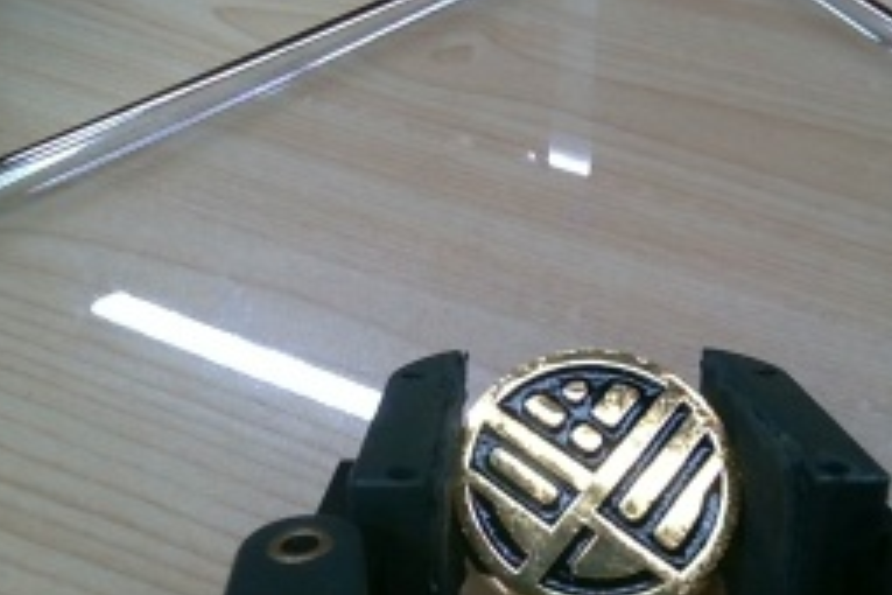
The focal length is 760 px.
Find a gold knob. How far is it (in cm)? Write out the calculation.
Pixel: (596, 512)
Edges: (463, 488), (732, 488)
Apparent span = 732 - 463 = 269 px
Physical span: about 2.9 cm
Distance = focal length * physical span / apparent span = 760 * 2.9 / 269 = 8.2 cm
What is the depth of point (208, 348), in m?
0.132
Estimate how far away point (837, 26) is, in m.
0.172
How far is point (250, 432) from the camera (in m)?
0.123
